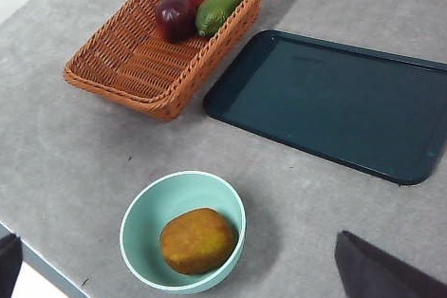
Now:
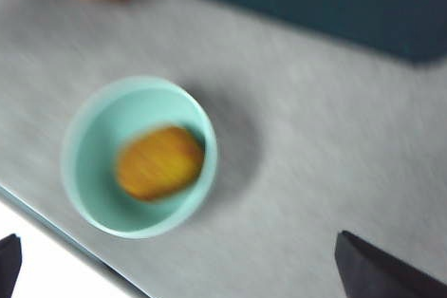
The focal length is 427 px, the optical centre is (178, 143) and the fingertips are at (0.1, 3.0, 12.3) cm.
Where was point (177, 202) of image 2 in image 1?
[208, 276]
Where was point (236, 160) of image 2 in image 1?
[259, 248]
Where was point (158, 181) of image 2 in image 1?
[196, 249]
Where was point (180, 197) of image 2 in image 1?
[210, 272]
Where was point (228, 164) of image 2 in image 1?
[252, 251]
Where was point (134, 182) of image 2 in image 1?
[175, 250]
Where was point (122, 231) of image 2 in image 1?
[156, 283]
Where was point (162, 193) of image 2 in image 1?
[197, 261]
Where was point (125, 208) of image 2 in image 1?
[161, 274]
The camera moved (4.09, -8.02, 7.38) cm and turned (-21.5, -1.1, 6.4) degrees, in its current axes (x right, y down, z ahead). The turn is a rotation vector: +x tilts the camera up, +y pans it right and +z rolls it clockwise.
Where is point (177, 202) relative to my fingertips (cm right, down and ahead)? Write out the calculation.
In image 1: (208, 276)
Lens distortion: small
With the camera's turn undone = (208, 276) rotated by (21.5, 1.1, -6.4) degrees = (220, 108)
Disparity in y = 108 - 202 = -94 px
Pixels from centre = 108 - 143 = -35 px
Depth = (focal length * move down - pixels from centre * move ahead) / disparity = (427 * (-8.02) - (-35) * 7.38) / (-94) = (-3424.54 - (-258.3)) / (-94) = -3166.24 / (-94) = 33.7 cm
Right of the camera = (x - centre x) * depth / focal length = (177 - 178) * 33.7 / 427 = -0.1 cm
Down from the camera = (y - centre y) * depth / focal length = (202 - 143) * 33.7 / 427 = 4.7 cm
Offset = (right, down, depth) - fingertips = (-0.1, 4.7, 33.7) - (0.1, 3.0, 12.3) = (-0.2, 1.7, 21.4) cm
Would closing now pinch that exact spot? no
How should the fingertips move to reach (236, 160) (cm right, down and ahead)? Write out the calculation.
In image 1: (259, 248)
Lens distortion: small
With the camera's turn undone = (259, 248) rotated by (21.5, 1.1, -6.4) degrees = (268, 76)
Disparity in y = 76 - 160 = -84 px
Pixels from centre = 76 - 143 = -67 px
Depth = (focal length * move down - pixels from centre * move ahead) / disparity = (427 * (-8.02) - (-67) * 7.38) / (-84) = (-3424.54 - (-494.46)) / (-84) = -2930.08 / (-84) = 34.9 cm
Right of the camera = (x - centre x) * depth / focal length = (236 - 178) * 34.9 / 427 = 4.7 cm
Down from the camera = (y - centre y) * depth / focal length = (160 - 143) * 34.9 / 427 = 1.4 cm
Offset = (right, down, depth) - fingertips = (4.7, 1.4, 34.9) - (0.1, 3.0, 12.3) = (4.6, -1.6, 22.6) cm
Would closing now pinch that exact spot? no
